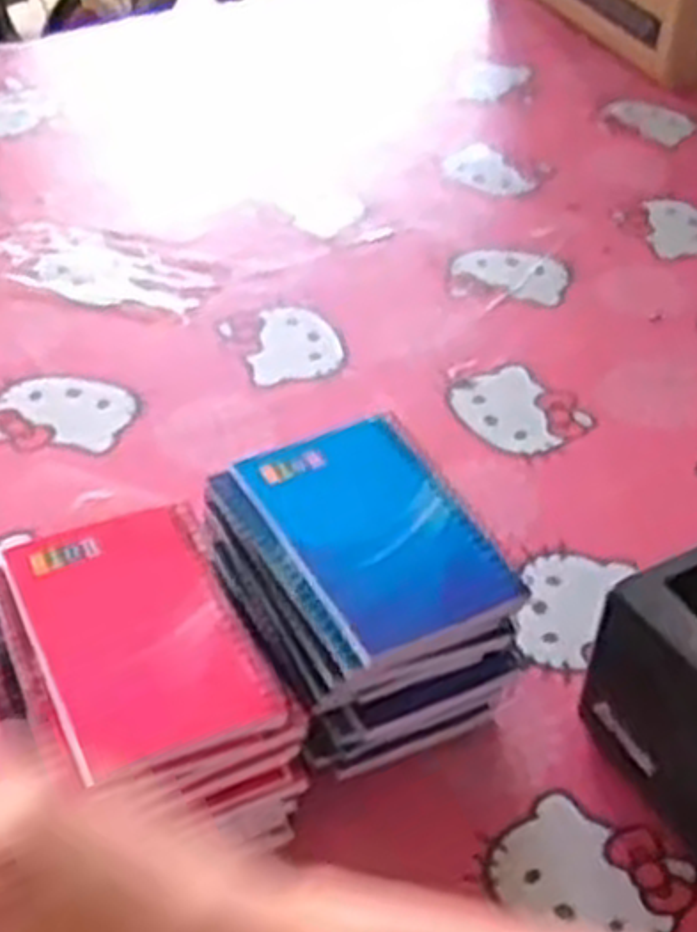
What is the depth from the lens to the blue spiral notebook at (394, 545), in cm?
62.0
